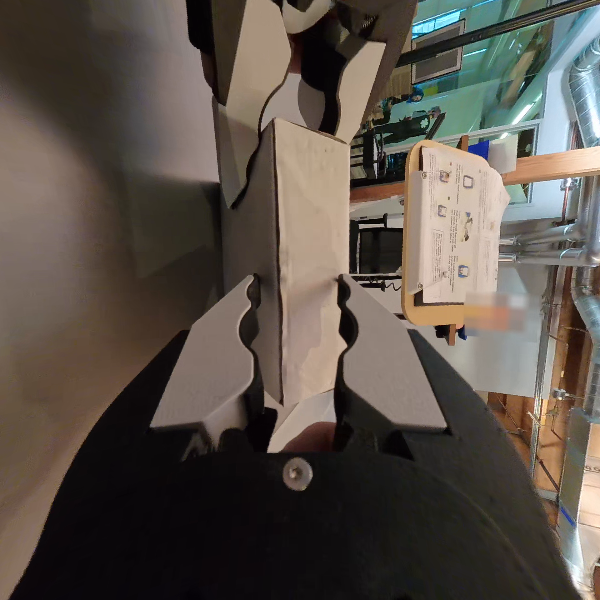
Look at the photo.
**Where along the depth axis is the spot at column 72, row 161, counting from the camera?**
That's 120 mm.

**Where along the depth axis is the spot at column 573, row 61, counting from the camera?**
That's 2610 mm.

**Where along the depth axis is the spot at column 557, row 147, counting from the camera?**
That's 3014 mm.

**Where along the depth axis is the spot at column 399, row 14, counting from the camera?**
That's 126 mm.

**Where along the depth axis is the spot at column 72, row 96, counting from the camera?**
That's 119 mm.

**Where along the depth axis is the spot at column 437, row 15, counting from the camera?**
That's 4387 mm.

